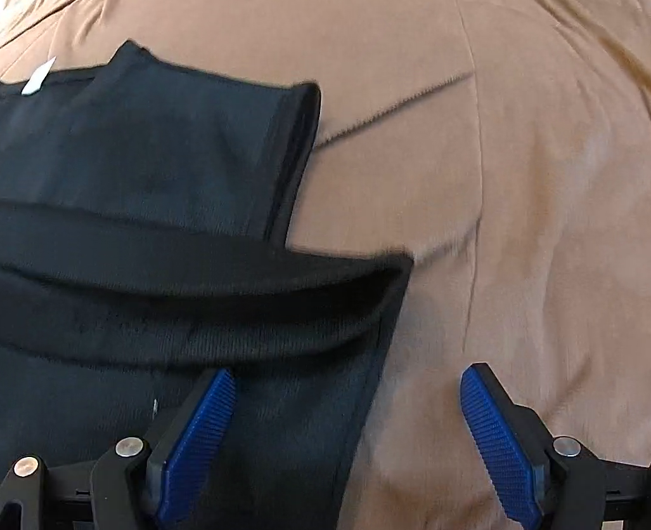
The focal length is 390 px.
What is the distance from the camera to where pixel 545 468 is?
0.067 metres

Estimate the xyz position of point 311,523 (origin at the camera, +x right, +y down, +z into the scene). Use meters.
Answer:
(-0.006, 0.093, 0.121)

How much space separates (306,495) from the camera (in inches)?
4.89

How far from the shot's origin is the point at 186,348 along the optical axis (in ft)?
0.478

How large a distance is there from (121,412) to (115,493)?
90mm

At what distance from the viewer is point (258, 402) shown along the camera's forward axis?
0.451 feet

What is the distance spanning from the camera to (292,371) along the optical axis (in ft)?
0.463

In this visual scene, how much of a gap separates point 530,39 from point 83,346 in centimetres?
29.0

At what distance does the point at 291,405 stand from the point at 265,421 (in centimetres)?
1.1

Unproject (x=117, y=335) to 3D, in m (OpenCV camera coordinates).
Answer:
(-0.089, 0.030, 0.153)

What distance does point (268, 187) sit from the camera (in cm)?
16.9

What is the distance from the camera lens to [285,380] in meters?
0.140

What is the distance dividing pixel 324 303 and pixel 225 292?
0.120 ft

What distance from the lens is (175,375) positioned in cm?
14.6

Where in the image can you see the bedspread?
(573, 125)
